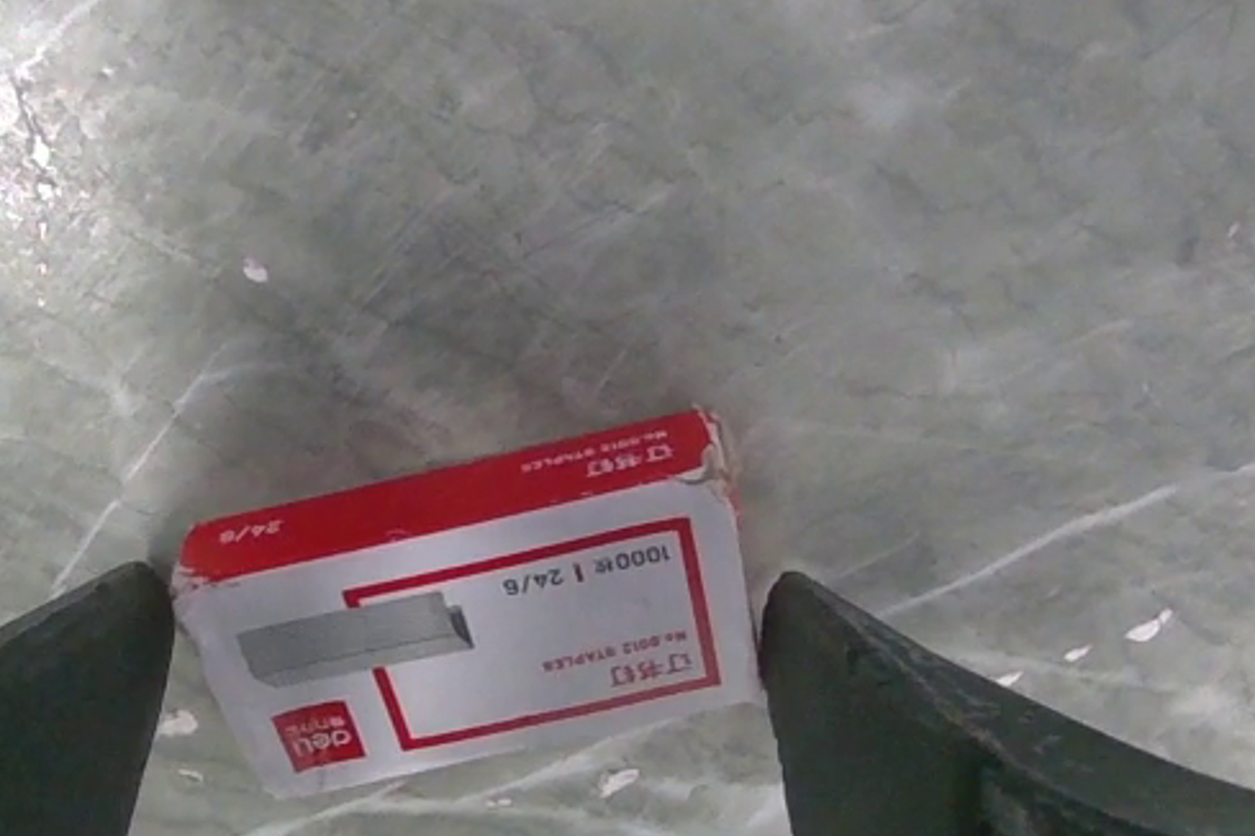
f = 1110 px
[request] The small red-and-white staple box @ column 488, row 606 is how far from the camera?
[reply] About 13.5 cm.
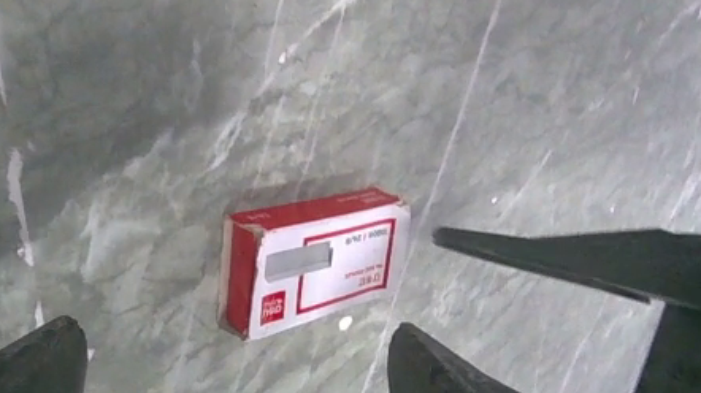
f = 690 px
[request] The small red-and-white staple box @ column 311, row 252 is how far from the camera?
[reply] About 21.6 cm.
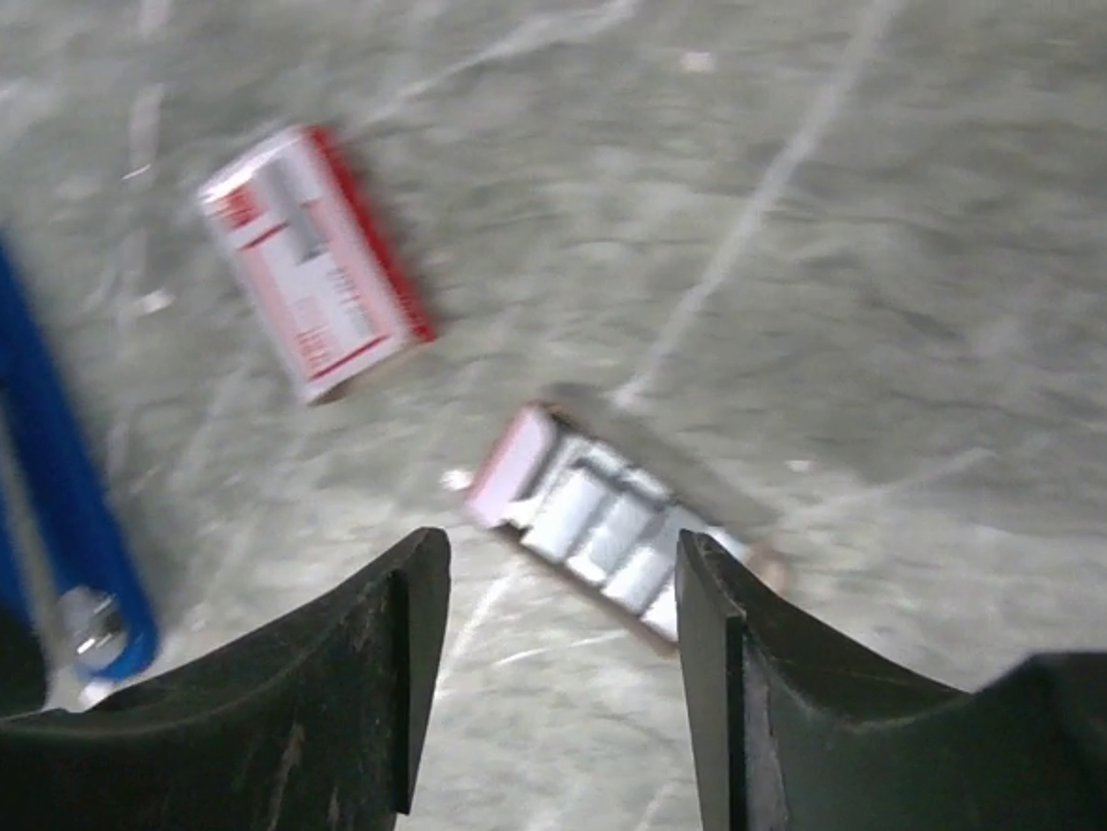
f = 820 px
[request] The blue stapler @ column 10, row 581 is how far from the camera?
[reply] About 23.3 cm.
